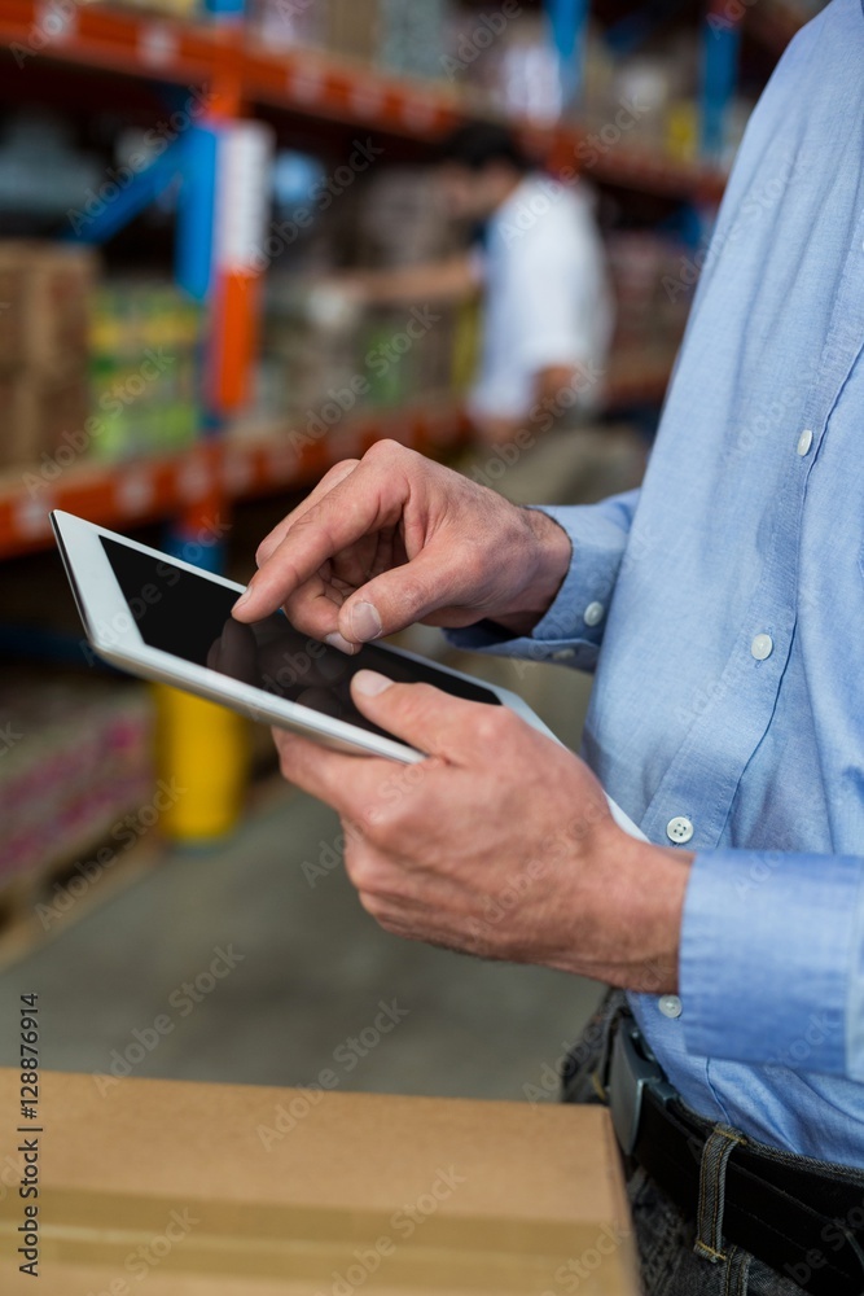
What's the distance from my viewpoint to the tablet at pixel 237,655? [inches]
27.2 inches, roughly.

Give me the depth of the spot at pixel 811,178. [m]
About 0.793 meters from the camera.

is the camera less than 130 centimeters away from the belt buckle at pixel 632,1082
Yes

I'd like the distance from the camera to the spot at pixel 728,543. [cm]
About 78.9 centimeters from the camera.

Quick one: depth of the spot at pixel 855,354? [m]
Estimated at 0.745 meters.

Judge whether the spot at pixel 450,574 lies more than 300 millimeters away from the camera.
Yes

